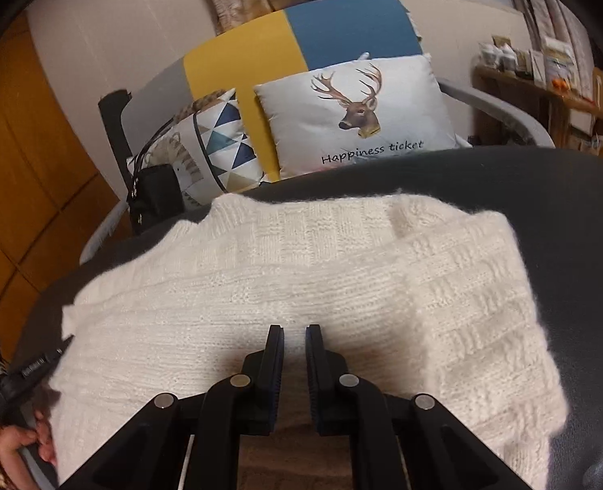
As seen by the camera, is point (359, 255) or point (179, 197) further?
point (179, 197)

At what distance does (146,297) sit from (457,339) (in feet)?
0.755

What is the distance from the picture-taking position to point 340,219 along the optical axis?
0.181 m

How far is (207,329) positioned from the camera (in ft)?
0.477

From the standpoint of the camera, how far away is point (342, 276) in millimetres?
142

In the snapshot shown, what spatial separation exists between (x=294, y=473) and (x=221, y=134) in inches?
28.01

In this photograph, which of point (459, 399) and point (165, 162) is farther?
point (165, 162)

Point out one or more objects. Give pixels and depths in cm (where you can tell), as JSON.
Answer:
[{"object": "sweater", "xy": [301, 267], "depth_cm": 16.1}, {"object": "cluttered wooden shelf", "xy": [543, 85]}]

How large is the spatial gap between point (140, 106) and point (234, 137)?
49.2 centimetres

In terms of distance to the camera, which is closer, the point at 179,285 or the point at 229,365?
the point at 229,365

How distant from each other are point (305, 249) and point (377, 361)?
91 mm

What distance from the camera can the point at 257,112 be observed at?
66.6 cm

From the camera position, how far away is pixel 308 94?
1.799 feet

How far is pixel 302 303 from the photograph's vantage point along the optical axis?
0.140m

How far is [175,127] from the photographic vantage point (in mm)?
636

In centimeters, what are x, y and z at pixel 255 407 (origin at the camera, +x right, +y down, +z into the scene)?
(-1.5, 5.2, 6.6)

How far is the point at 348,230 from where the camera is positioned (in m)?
0.174

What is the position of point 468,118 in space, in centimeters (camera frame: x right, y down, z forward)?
(79.0, -62.3, 87.7)
